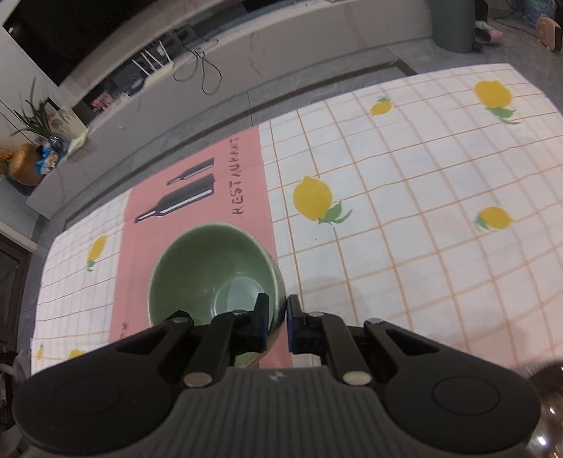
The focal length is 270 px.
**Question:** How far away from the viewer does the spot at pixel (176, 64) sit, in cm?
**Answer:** I'd say 113 cm.

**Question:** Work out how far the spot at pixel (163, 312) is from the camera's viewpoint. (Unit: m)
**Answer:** Estimated at 0.15 m.

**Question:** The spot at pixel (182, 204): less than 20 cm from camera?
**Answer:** No.

